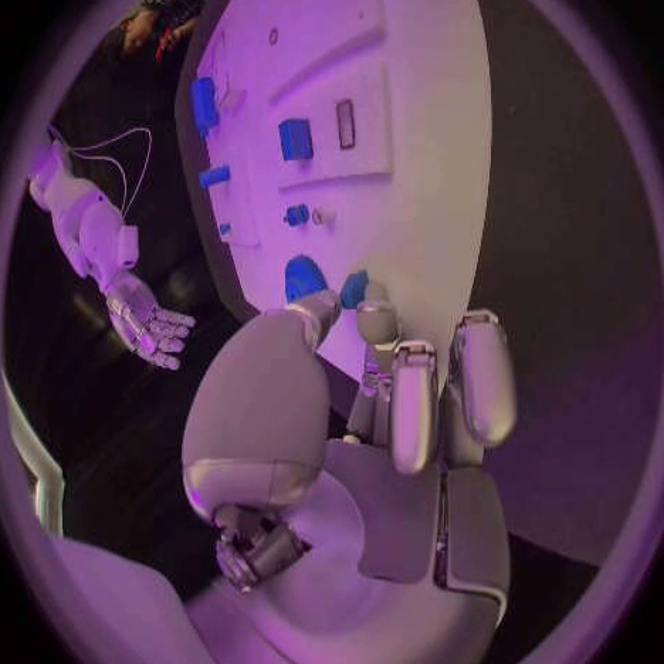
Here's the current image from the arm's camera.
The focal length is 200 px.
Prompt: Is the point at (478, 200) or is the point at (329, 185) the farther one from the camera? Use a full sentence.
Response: Of the point at (478, 200) and the point at (329, 185), the one farther from the camera is the point at (329, 185).

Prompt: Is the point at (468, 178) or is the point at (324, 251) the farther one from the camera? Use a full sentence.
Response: Of the point at (468, 178) and the point at (324, 251), the one farther from the camera is the point at (324, 251).

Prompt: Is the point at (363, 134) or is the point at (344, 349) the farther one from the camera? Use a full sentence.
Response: Of the point at (363, 134) and the point at (344, 349), the one farther from the camera is the point at (344, 349).

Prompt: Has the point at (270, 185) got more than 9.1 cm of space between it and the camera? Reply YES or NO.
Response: YES

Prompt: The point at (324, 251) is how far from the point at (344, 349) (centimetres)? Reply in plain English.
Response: Straight-line distance, the point at (344, 349) to the point at (324, 251): 9 cm.

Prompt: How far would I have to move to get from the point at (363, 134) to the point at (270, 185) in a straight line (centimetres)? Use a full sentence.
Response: Measured in 3D, the distance from the point at (363, 134) to the point at (270, 185) is 12 cm.

